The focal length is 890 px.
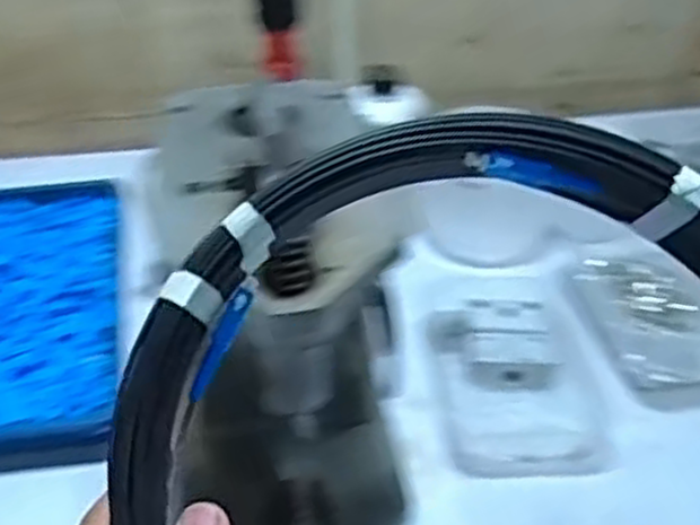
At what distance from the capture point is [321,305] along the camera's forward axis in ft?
1.42

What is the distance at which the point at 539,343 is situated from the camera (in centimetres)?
70.3

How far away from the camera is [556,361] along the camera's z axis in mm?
691

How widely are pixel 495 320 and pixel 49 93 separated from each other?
619 mm

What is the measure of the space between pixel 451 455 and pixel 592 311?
20.6cm

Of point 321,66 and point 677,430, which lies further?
point 321,66

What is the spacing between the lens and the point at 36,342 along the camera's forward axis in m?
0.70

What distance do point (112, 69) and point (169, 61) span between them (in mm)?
72

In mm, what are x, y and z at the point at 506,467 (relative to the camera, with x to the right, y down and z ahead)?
(109, 144, 637)

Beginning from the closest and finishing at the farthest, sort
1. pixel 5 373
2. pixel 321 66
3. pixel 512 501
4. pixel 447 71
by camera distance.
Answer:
pixel 512 501 < pixel 5 373 < pixel 321 66 < pixel 447 71

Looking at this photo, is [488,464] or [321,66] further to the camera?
[321,66]

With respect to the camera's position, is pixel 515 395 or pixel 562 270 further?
pixel 562 270

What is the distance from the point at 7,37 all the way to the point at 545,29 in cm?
65.4

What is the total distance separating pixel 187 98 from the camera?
61.2 cm

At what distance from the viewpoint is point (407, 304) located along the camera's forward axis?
0.73 metres

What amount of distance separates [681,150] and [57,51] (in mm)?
685

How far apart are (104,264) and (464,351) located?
312 mm

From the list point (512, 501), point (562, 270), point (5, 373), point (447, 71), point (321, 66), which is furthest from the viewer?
point (447, 71)

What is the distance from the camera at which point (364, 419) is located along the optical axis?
2.120 ft

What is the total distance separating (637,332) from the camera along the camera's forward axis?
2.426 feet

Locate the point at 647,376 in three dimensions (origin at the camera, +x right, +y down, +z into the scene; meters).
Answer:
(0.231, 0.089, 0.714)

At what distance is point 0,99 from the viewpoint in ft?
3.38

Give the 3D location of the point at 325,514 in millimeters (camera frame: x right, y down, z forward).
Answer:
(-16, 161, 576)
